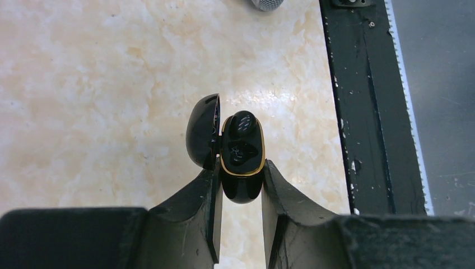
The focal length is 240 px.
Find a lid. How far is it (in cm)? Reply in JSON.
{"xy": [203, 123], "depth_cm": 12.2}
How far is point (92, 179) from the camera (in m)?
0.28
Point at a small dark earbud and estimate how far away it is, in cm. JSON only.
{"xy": [243, 124], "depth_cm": 13.0}
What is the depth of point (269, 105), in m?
0.34
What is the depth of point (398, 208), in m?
0.34
